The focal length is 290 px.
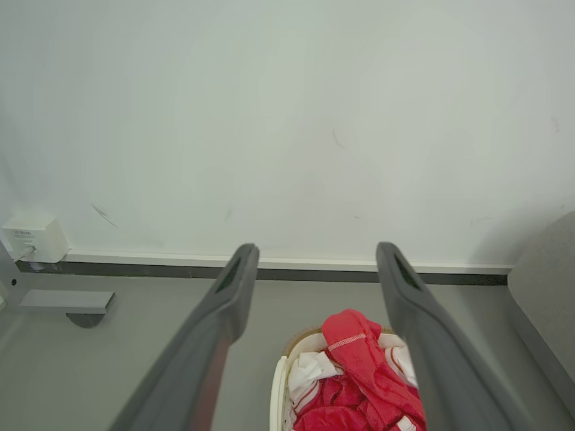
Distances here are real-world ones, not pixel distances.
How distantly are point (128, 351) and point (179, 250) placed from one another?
23.0cm

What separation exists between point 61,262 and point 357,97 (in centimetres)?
74.3

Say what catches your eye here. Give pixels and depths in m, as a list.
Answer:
- small white box (36, 236): 0.621 m

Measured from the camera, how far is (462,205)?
0.62m

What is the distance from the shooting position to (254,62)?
0.48m

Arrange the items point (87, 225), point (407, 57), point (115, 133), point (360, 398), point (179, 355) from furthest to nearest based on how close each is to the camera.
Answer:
1. point (87, 225)
2. point (115, 133)
3. point (407, 57)
4. point (360, 398)
5. point (179, 355)

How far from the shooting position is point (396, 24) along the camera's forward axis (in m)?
0.45

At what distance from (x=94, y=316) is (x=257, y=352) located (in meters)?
0.34

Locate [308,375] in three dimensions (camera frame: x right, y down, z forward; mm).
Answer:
(31, 230, 406)

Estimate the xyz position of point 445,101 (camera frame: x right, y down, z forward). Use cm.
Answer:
(28.2, -20.4, 50.5)

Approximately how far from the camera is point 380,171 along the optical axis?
58.3 centimetres

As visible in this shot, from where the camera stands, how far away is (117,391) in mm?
508

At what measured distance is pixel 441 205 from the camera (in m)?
0.62

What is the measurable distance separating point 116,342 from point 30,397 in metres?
0.15

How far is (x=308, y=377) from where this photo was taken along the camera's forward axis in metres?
0.41

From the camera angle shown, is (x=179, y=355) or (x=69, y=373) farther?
(x=69, y=373)

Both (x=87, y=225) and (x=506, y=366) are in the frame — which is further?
(x=87, y=225)

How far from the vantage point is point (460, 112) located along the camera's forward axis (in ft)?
1.69
